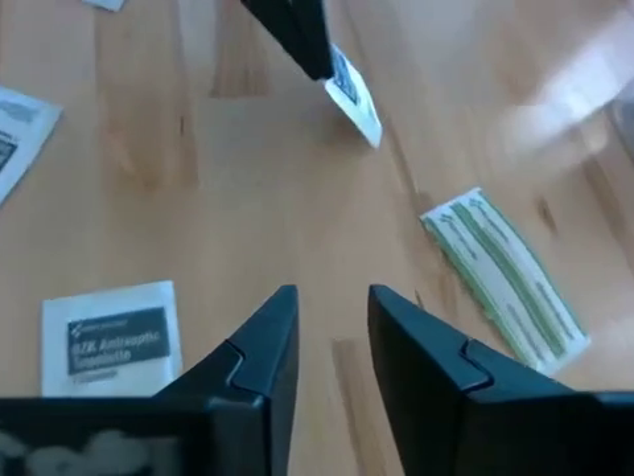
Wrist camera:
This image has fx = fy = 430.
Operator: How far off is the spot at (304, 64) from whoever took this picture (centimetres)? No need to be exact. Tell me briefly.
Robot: The camera is separated from the spot at (304, 64) by 17 centimetres.
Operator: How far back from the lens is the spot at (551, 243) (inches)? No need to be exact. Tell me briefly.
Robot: The spot at (551, 243) lies at roughly 9 inches from the camera.
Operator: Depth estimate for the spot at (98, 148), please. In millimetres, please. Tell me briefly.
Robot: Looking through the camera, the spot at (98, 148) is about 190 millimetres away.
